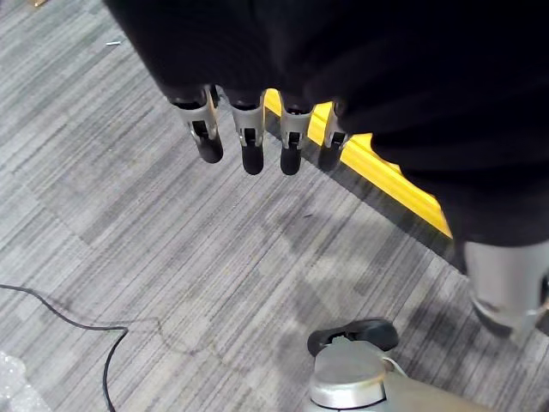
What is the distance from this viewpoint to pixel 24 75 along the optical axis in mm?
684

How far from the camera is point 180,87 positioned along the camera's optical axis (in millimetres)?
73

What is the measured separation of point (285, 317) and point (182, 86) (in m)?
0.540

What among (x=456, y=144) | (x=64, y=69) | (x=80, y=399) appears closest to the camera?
(x=456, y=144)

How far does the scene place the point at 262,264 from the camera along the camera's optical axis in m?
0.581

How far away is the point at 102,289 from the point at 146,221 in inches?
6.42

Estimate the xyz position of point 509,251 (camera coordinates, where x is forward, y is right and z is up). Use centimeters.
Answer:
(12.1, 10.4, -1.3)

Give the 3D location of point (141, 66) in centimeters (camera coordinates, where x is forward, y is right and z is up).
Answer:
(69.6, -35.6, 40.4)

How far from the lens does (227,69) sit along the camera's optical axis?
2.53 inches

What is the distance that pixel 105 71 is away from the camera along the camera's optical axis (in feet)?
2.265

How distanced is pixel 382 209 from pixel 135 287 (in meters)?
0.562

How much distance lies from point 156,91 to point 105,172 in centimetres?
24.2

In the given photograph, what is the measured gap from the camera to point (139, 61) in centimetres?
70.0

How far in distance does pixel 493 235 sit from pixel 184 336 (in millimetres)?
572

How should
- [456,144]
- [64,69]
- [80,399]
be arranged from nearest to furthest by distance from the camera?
1. [456,144]
2. [80,399]
3. [64,69]

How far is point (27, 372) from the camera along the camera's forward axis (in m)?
0.523

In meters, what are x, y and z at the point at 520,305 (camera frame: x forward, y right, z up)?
(0.148, 0.134, -0.046)

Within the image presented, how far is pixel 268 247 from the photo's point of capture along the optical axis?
591 millimetres

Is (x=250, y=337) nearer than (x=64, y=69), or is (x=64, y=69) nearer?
(x=250, y=337)

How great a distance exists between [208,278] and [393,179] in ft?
1.386

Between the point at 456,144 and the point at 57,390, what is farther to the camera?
the point at 57,390

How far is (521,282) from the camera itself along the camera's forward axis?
0.135 m
